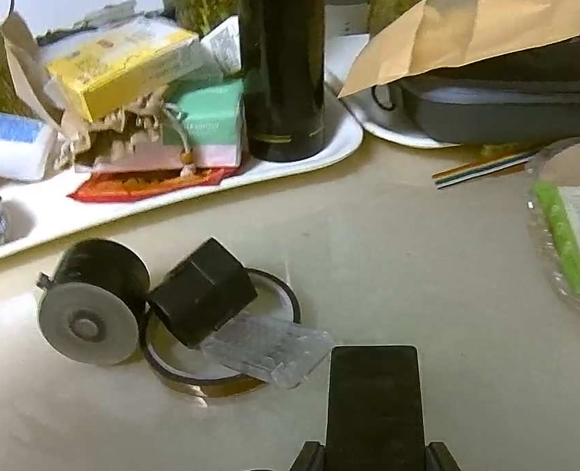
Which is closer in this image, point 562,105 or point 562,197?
point 562,197

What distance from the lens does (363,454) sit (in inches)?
4.66

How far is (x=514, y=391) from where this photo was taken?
230 millimetres

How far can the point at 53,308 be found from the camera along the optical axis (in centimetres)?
24.5

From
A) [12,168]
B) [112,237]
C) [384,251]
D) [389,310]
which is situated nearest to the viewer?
[389,310]

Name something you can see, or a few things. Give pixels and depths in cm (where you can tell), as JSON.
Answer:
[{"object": "flat black box", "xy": [376, 435], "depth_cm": 12.3}, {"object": "tape ring", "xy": [210, 388]}, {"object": "small black cube", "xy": [204, 302], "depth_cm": 25.3}, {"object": "clear plastic case", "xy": [269, 354]}, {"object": "black roller", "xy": [94, 312], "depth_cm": 24.8}, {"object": "tall black flask", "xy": [281, 7], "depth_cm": 33.8}]

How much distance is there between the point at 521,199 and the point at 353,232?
0.13 m

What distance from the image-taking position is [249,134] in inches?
15.91

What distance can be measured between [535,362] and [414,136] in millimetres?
218

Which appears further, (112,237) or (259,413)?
(112,237)

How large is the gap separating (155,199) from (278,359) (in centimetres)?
16.6

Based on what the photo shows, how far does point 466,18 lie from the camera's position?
35.5 cm

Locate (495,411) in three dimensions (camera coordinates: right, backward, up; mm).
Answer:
(98, -223, -84)

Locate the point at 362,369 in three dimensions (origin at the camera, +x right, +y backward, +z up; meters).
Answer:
(0.021, -0.148, -0.040)

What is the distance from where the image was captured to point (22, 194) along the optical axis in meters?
0.42

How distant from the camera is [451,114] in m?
0.36

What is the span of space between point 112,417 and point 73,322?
53mm

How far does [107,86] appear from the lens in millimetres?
340
